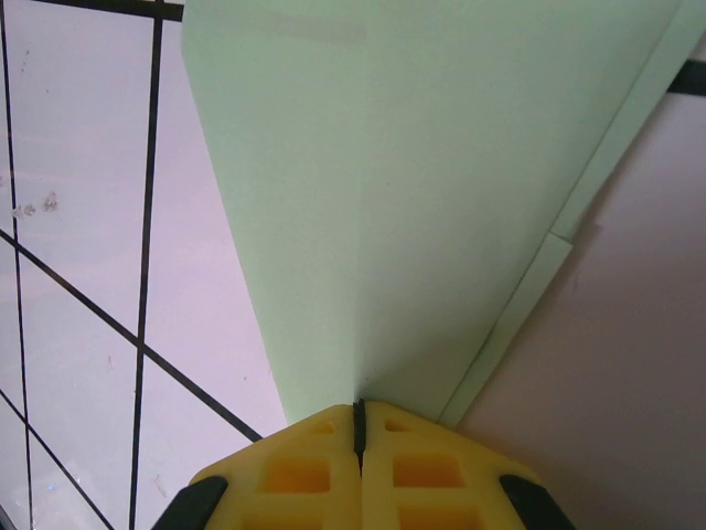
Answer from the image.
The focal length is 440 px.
Which object has the greater depth, the spot at pixel (580, 420) or the spot at pixel (63, 502)?
Answer: The spot at pixel (63, 502), I'd say.
I'd like the distance from the camera to the paper at pixel (419, 199). In cm, please.
Answer: 7.8 cm, roughly.
what's the real distance the spot at pixel (471, 193) to the paper at pixel (419, 199)
In cm, please.
Answer: About 1.0 cm.
How far off is the spot at pixel (538, 419) from whoever took this picture? In cm, please.
Answer: Depth: 7.4 cm.
How far into the scene is the spot at pixel (281, 186), counting from the camera? In cm, please.
Answer: 9.6 cm.
